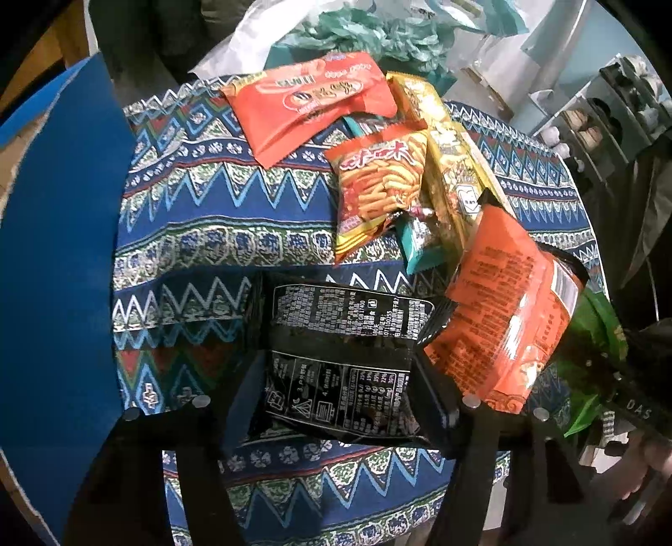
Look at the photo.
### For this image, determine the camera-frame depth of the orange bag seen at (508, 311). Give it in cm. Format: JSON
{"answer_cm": 9.7}

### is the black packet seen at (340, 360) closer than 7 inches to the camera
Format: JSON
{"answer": true}

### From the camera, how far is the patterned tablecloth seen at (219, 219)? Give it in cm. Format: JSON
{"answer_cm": 14.6}

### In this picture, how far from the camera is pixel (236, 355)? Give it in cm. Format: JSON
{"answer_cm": 13.0}

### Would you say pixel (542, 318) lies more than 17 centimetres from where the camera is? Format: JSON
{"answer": false}

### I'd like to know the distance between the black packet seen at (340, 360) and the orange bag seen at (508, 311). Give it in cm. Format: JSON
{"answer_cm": 8.0}

